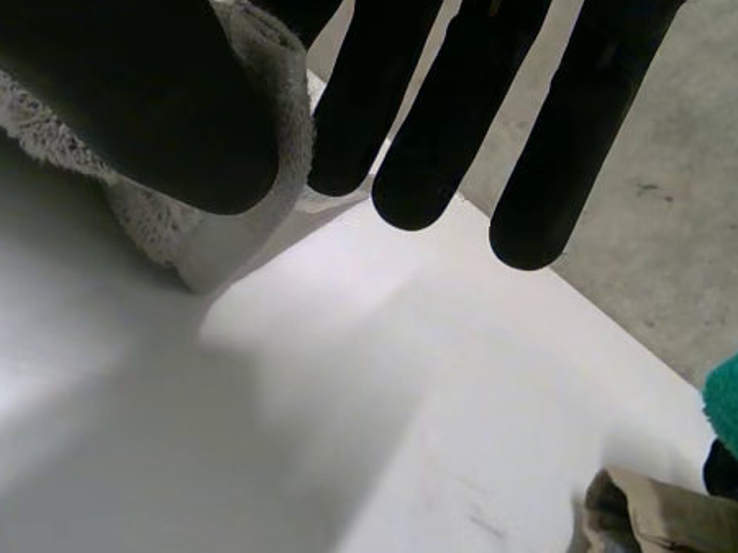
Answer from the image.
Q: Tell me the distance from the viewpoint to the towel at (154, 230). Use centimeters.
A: Relative to the camera, the towel at (154, 230) sits at a depth of 22.9 centimeters.
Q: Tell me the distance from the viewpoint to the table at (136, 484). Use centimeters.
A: Relative to the camera, the table at (136, 484) sits at a depth of 17.3 centimeters.
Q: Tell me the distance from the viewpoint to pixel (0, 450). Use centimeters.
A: Relative to the camera, pixel (0, 450) sits at a depth of 15.6 centimeters.
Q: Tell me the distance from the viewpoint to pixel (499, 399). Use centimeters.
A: Relative to the camera, pixel (499, 399) sits at a depth of 33.6 centimeters.
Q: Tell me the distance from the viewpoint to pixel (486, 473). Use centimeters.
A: Relative to the camera, pixel (486, 473) sits at a depth of 27.8 centimeters.
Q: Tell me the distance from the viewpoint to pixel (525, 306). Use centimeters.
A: Relative to the camera, pixel (525, 306) sits at a depth of 47.7 centimeters.
